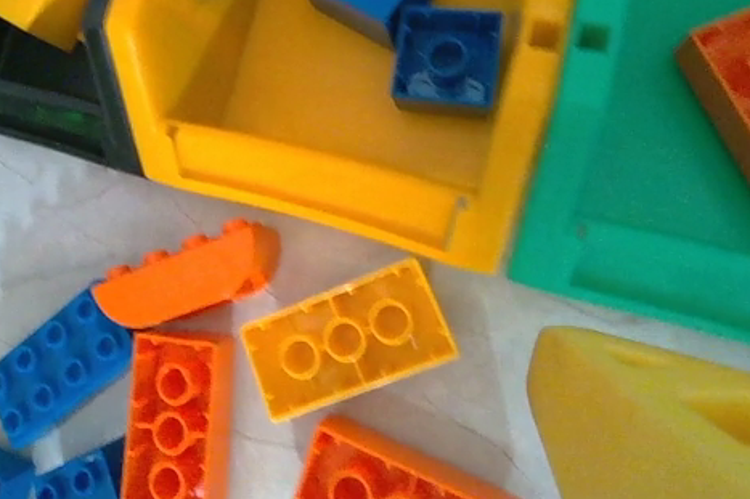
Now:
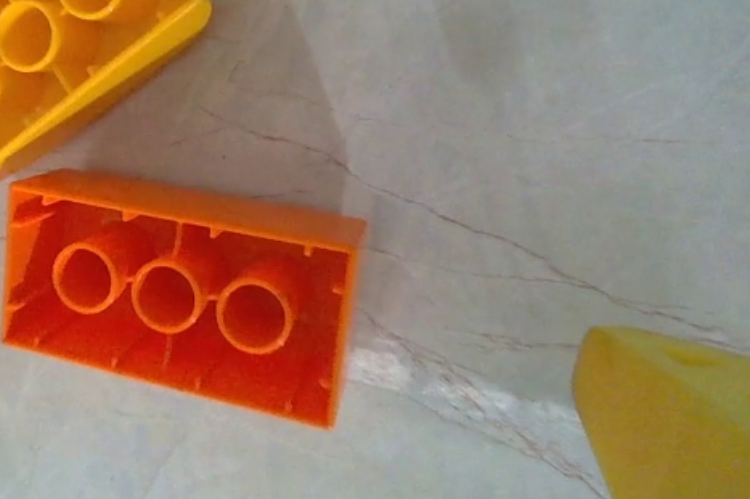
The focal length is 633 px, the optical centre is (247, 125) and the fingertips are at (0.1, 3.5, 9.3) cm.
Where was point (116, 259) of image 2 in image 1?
[374, 489]
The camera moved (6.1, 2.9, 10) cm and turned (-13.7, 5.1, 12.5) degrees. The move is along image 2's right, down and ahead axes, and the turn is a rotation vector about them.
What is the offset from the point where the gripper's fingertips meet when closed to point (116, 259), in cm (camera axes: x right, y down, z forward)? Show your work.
In image 1: (374, 489)
Lens distortion: small
With the camera's turn undone = (374, 489) rotated by (13.7, -5.1, -12.5) degrees = (359, 280)
Parallax in x = 359 - 116 = 243 px
Pixels from centre = 359 - 247 = 112 px
Depth = (focal length * move right - pixels from centre * move ahead) / parallax = (633 * 6.1 - 112 * 10) / 243 = (3861.3 - 1120) / 243 = 2741.3 / 243 = 11.3 cm
Right of the camera = (x - centre x) * depth / focal length = (116 - 247) * 11.3 / 633 = -2.3 cm
Down from the camera = (y - centre y) * depth / focal length = (259 - 125) * 11.3 / 633 = 2.4 cm
Offset = (right, down, depth) - fingertips = (-2.3, 2.4, 11.3) - (0.1, 3.5, 9.3) = (-2.4, -1.1, 2.0) cm
If I closed now, would that point be between the fingertips? no
